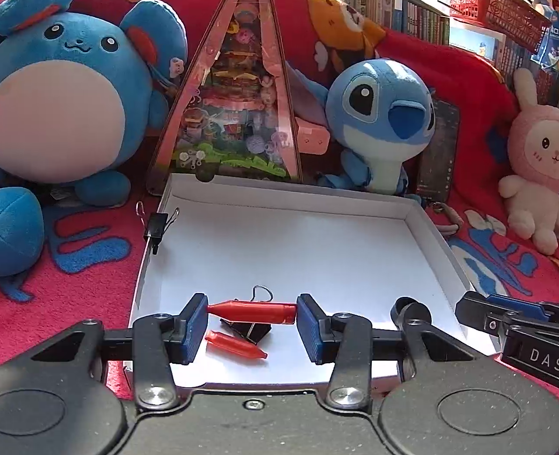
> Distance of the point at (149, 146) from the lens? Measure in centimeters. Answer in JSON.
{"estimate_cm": 33}
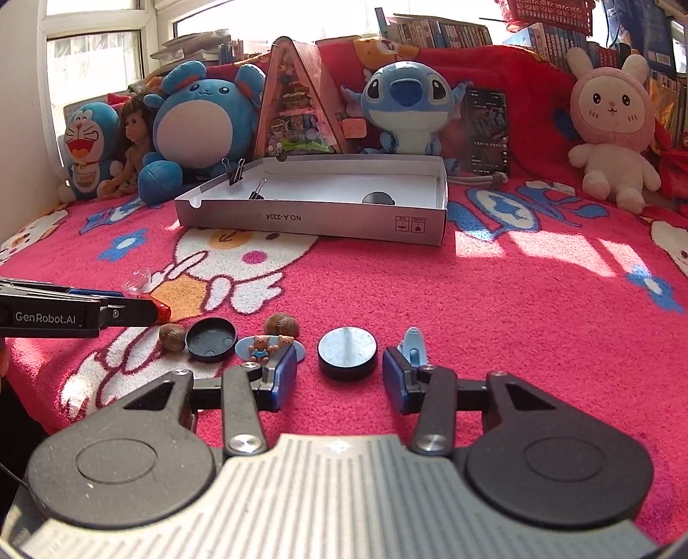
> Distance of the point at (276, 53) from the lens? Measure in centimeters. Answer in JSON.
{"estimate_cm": 41}
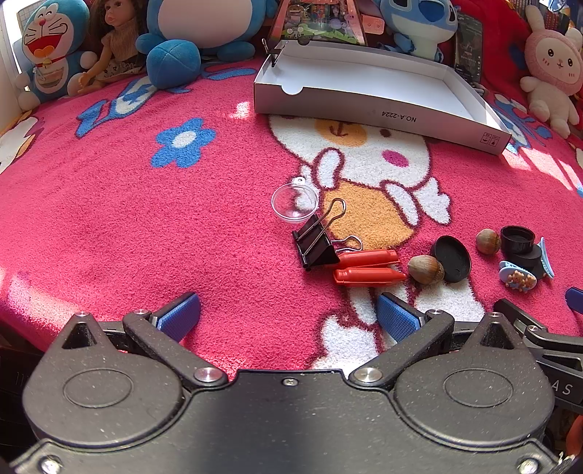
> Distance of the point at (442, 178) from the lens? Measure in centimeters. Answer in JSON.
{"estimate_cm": 22}
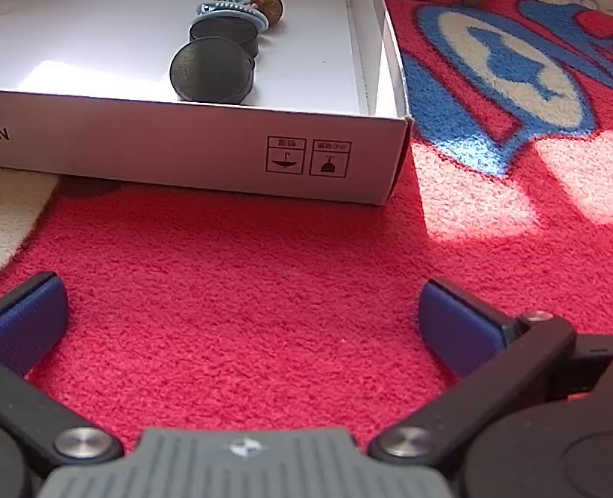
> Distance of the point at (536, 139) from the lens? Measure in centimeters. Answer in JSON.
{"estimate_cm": 22}
